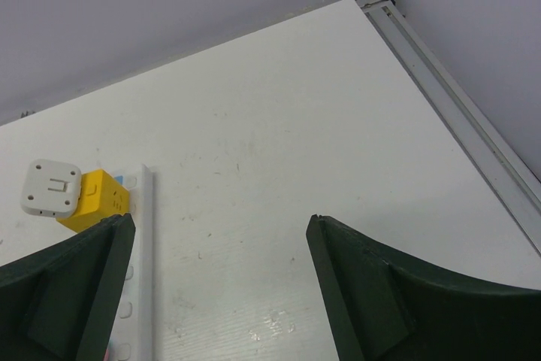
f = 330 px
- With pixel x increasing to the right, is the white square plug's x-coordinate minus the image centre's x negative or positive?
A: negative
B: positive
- A
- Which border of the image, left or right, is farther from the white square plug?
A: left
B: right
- B
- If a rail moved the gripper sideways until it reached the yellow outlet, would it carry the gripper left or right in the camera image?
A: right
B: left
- B
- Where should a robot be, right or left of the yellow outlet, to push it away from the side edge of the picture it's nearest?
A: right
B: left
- B
